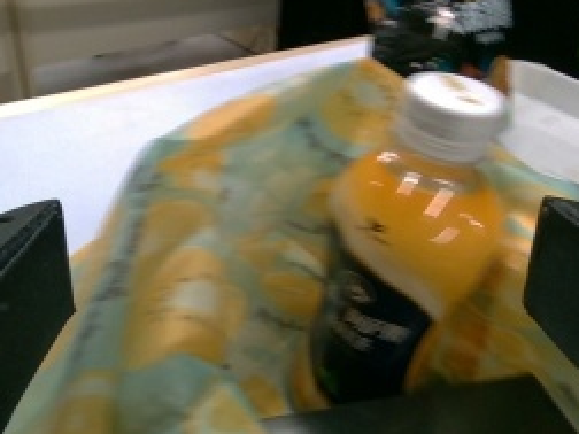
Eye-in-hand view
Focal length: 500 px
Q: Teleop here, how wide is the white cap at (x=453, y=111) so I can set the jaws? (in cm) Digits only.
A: 3.2
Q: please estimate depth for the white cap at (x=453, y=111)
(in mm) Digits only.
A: 145
